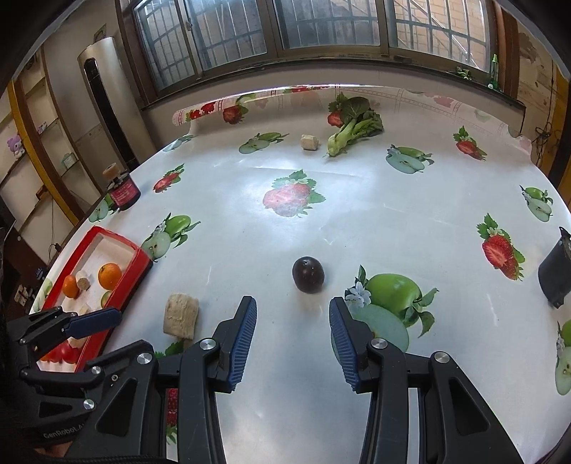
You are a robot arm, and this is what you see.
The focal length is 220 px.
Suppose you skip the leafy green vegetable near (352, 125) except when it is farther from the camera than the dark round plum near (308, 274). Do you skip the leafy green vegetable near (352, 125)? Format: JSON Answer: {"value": "no"}
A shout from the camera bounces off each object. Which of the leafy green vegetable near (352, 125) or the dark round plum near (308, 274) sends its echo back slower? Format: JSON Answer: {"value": "the leafy green vegetable"}
